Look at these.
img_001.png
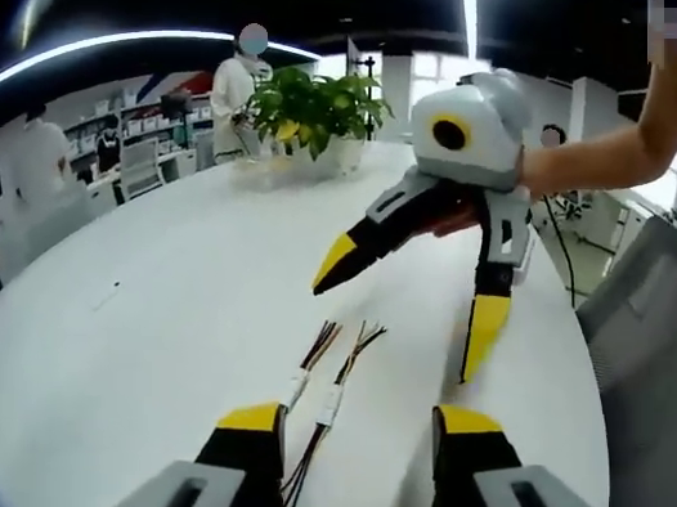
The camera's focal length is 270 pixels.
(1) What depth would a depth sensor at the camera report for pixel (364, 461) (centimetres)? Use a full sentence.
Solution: From where the picture was taken, pixel (364, 461) is about 13 cm away.
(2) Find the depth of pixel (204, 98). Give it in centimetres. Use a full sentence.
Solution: Pixel (204, 98) appears at a camera distance of 416 cm.
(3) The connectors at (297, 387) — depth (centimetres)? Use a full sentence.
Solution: The connectors at (297, 387) lies at roughly 18 cm from the camera.
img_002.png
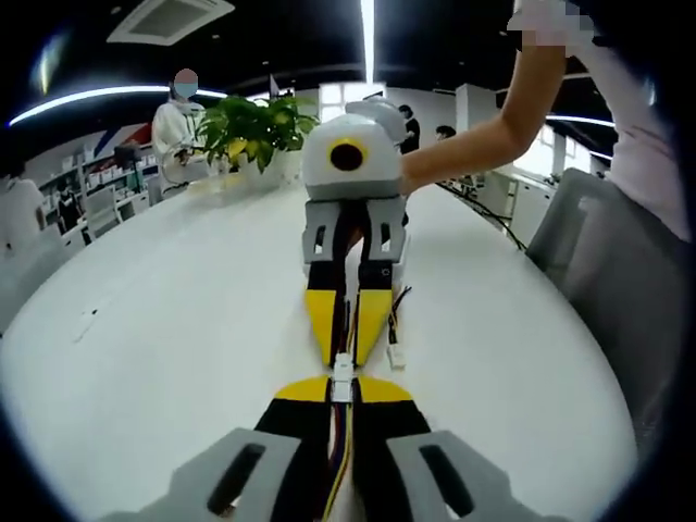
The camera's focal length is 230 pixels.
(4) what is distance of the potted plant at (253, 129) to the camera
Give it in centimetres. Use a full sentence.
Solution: Along the camera's viewing axis, the potted plant at (253, 129) is 48 cm out.
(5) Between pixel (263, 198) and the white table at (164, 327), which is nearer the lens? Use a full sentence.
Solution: Comparing how far the white table at (164, 327) and pixel (263, 198) are from the camera, the nearer is the white table at (164, 327).
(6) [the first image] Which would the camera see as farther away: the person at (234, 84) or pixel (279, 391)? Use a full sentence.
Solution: Seen from the camera, of the person at (234, 84) and pixel (279, 391) the further one is the person at (234, 84).
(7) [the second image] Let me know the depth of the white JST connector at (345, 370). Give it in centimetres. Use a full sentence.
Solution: The camera sees the white JST connector at (345, 370) at a depth of 12 cm.
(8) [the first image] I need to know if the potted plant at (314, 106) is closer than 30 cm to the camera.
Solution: No.
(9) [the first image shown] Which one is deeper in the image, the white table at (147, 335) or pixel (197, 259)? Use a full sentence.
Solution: Of pixel (197, 259) and the white table at (147, 335), the one sitting further away is pixel (197, 259).
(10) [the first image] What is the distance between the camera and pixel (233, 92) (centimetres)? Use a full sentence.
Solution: The depth of pixel (233, 92) is 132 cm.
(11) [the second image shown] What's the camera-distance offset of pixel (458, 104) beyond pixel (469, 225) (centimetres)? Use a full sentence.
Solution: The depth of pixel (458, 104) exceeds that of pixel (469, 225) by 324 cm.
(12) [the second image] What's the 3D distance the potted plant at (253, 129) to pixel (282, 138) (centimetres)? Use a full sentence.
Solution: The segment joining the potted plant at (253, 129) and pixel (282, 138) has a length of 9 cm.
